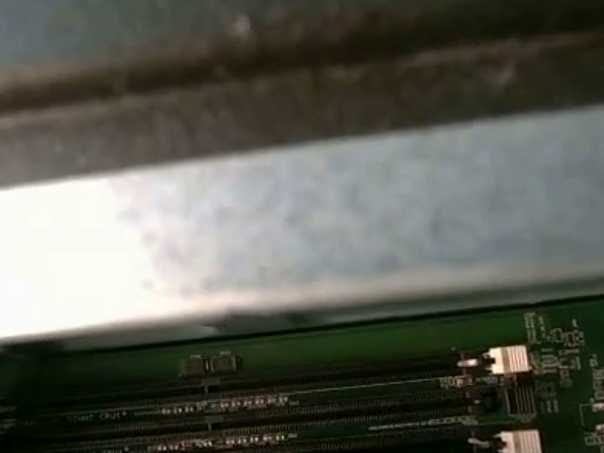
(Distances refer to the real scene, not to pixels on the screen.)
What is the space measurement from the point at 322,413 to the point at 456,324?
0.149 feet

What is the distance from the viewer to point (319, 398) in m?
0.169

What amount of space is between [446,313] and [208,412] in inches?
2.88

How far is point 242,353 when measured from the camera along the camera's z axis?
17.4cm

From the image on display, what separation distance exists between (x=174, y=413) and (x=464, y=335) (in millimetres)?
85

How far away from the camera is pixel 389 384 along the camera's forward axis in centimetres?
16.8

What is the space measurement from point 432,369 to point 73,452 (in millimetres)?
106

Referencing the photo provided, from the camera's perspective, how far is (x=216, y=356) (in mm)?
175

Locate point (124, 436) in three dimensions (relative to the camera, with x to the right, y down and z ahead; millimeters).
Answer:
(-52, 61, 170)

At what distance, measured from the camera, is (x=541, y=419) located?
16.6cm

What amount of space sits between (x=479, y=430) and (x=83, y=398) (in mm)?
113

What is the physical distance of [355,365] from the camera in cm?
17.1

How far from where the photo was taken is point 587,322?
17.1 cm

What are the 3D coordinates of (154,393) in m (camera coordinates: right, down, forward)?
(-0.043, 0.049, 0.173)

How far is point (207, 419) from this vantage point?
0.169 meters

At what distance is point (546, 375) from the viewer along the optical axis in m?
0.168

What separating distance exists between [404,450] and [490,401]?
0.088 ft

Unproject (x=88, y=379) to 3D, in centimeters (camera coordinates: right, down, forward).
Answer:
(-6.4, 4.6, 17.6)
